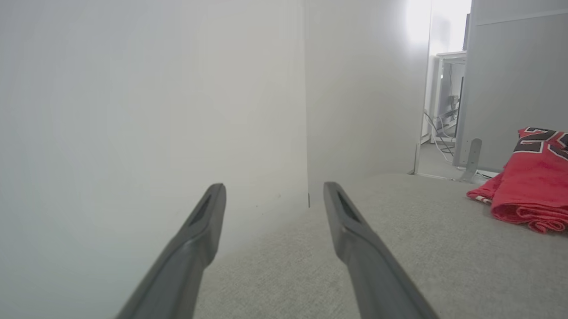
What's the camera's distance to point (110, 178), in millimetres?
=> 305
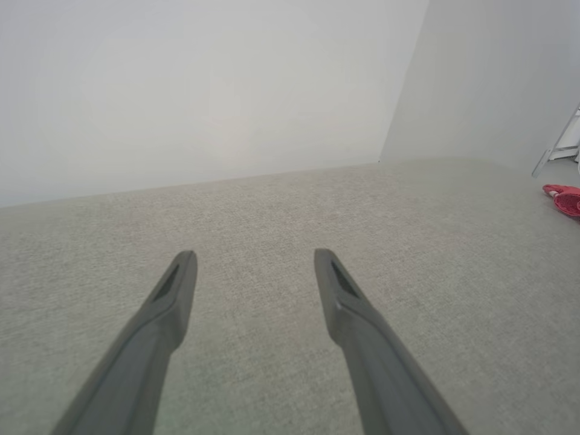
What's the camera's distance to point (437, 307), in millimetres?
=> 212
